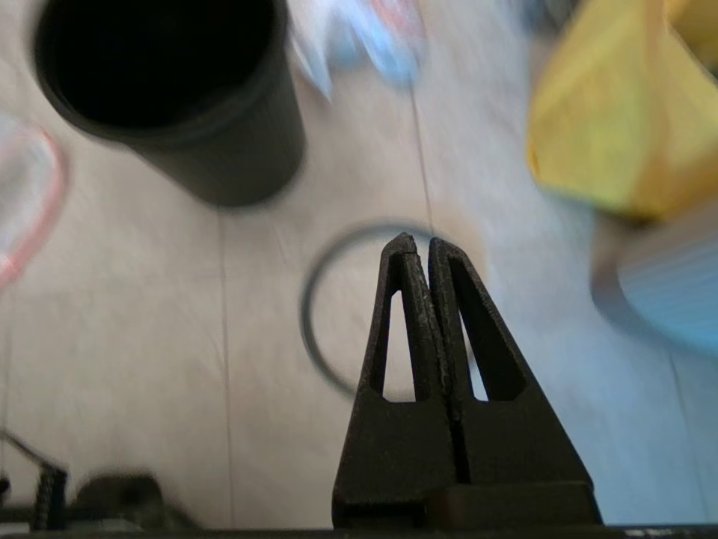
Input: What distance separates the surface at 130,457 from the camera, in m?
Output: Around 0.655 m.
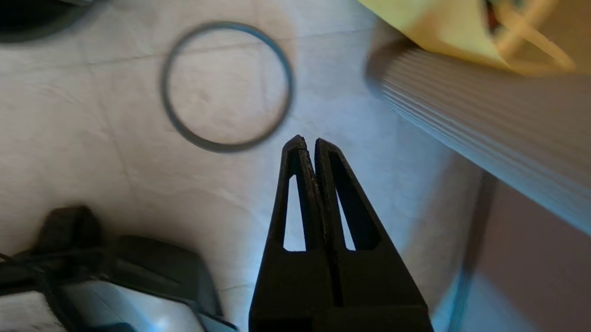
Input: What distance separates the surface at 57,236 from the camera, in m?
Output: Around 0.561 m.
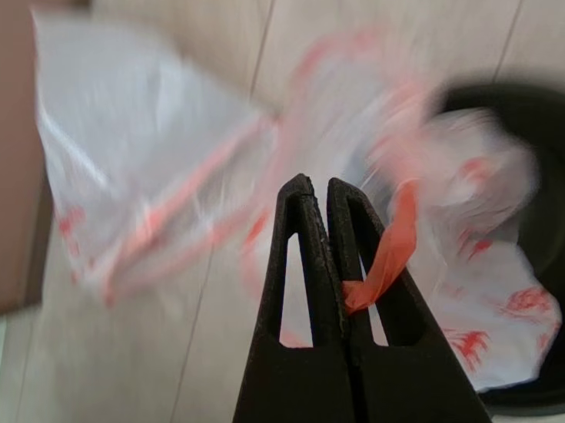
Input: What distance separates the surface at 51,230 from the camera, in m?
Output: Around 0.807 m.
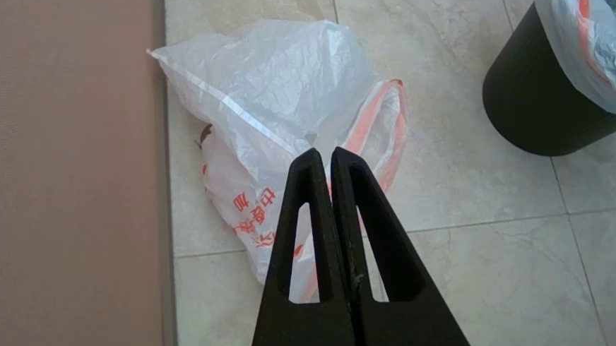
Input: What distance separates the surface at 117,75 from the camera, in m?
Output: Around 0.539 m.
